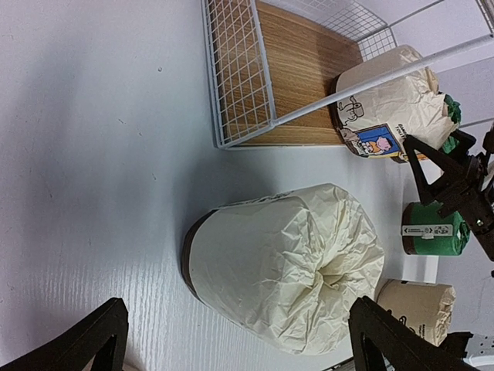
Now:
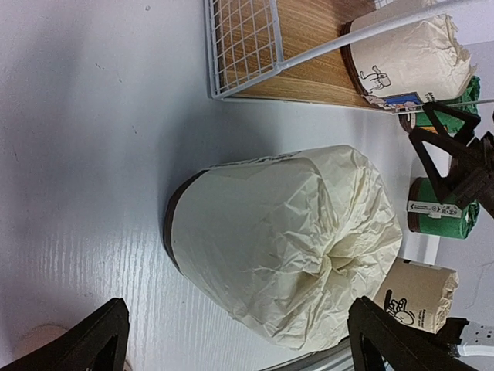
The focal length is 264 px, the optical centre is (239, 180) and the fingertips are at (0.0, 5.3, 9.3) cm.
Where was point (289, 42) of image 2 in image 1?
[282, 93]
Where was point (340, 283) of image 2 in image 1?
[333, 295]
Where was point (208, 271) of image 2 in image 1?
[223, 290]
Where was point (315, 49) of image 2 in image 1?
[305, 108]
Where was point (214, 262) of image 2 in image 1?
[229, 281]
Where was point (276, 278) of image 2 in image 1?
[279, 287]
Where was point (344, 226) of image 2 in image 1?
[331, 247]
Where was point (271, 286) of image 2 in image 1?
[275, 293]
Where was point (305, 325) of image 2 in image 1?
[305, 329]
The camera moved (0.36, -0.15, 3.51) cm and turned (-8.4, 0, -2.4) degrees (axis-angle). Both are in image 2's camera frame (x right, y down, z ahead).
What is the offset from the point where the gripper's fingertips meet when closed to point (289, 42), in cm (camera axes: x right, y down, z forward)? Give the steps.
Same point in image 1: (282, 93)
Lens distortion: too large to triangulate
Depth by eye ≈ 22.6 cm
Right of the camera ≈ 4.8 cm
Down from the camera ≈ -13.3 cm
Offset = (right, down, depth) - fingertips = (4.8, -13.3, 22.6) - (0.0, 5.3, 9.3) = (4.8, -18.6, 13.3) cm
Between the fingers? no
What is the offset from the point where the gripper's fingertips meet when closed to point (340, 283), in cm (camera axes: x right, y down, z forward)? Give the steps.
Same point in image 1: (333, 295)
Lens distortion: too large to triangulate
Depth by eye ≈ 12.9 cm
Right of the camera ≈ 5.5 cm
Down from the camera ≈ 5.6 cm
Offset = (right, down, depth) - fingertips = (5.5, 5.6, 12.9) - (0.0, 5.3, 9.3) = (5.5, 0.3, 3.6) cm
Between the fingers? no
